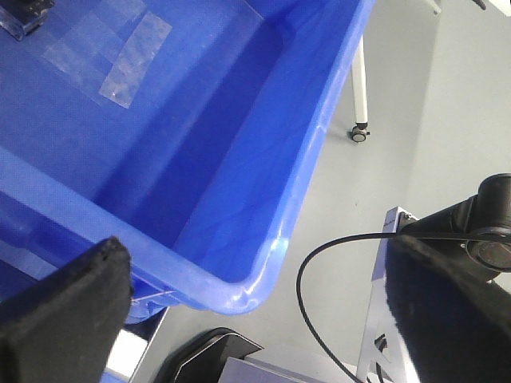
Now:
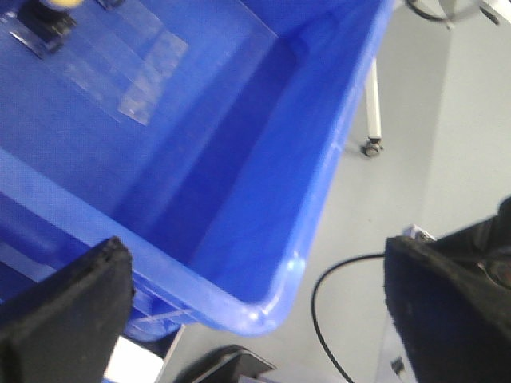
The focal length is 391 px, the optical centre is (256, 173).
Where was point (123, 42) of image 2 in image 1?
[103, 23]
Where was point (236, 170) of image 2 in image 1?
[221, 154]
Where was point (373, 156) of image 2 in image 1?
[360, 142]
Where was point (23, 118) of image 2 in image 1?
[0, 100]
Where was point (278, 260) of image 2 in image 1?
[261, 240]
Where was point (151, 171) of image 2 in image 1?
[134, 155]
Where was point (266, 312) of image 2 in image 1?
[248, 291]
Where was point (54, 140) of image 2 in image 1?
[33, 123]
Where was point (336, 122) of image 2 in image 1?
[320, 103]
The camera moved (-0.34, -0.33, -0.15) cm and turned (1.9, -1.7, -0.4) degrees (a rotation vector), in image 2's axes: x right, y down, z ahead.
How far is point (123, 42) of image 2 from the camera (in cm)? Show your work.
In image 1: (103, 23)
Lens distortion: small
Without the rotation = (103, 23) rotated by (-1.9, 1.7, 0.4) degrees = (119, 38)
Shift in x = 119 − 123 = -4 px, too small to triangulate
Depth by eye ≈ 41.0 cm
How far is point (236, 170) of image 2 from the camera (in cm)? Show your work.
In image 1: (221, 154)
Lens distortion: small
Without the rotation = (221, 154) rotated by (-1.9, 1.7, 0.4) degrees = (233, 167)
Shift in x = 233 − 236 = -3 px, too small to triangulate
Depth by eye ≈ 41.9 cm
